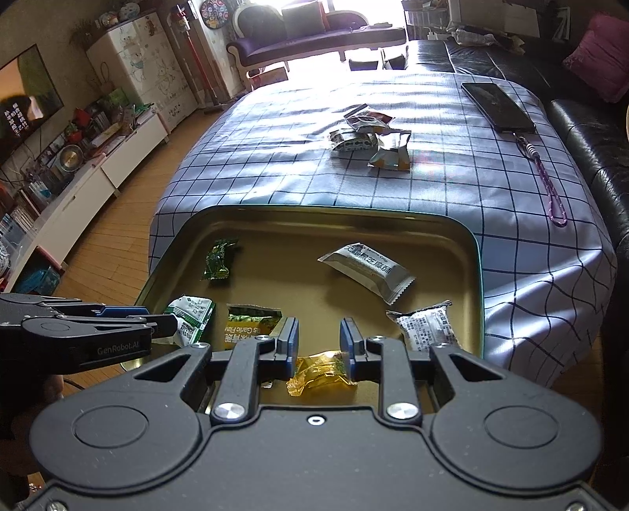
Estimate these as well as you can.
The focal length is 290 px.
What's nearer the camera in this picture, the surface at (214, 210) or the surface at (298, 43)?
surface at (214, 210)
If you measured straight from the surface at (345, 73) to the surface at (316, 24) with a ruler, what would you get in centimetres?
246.8
depth of the surface at (316, 24) relative to the surface at (345, 73), how much more
Give it in centimetres.
162.8
How far does the surface at (130, 252) lie from the point of view of this shot in centimetres?
138.7
Looking from the camera, how much further away is the surface at (344, 397) than the surface at (84, 344) in centimetres?
9.0
The surface at (214, 210) is how far from the surface at (344, 397) in centimetres?
25.0
